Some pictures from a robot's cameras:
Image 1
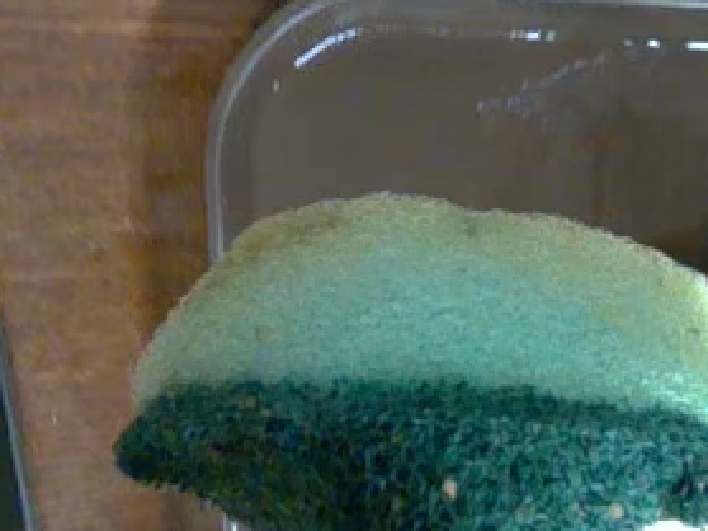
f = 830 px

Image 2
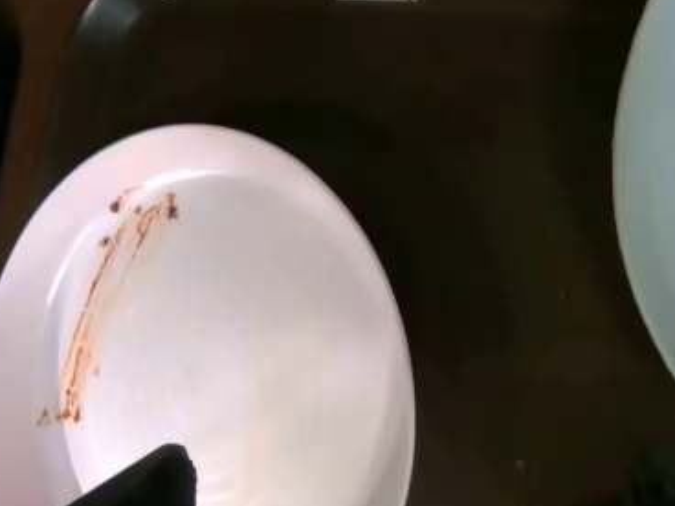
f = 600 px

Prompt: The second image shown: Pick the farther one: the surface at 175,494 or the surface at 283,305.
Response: The surface at 283,305

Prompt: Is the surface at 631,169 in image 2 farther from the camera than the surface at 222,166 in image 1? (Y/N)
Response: N

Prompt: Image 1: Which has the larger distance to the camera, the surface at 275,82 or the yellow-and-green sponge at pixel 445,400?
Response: The surface at 275,82

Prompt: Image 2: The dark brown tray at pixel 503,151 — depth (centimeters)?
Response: Around 17.8 cm

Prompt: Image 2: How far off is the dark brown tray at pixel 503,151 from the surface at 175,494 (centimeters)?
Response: Around 13.3 cm

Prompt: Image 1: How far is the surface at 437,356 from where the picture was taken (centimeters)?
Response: Around 7.2 cm

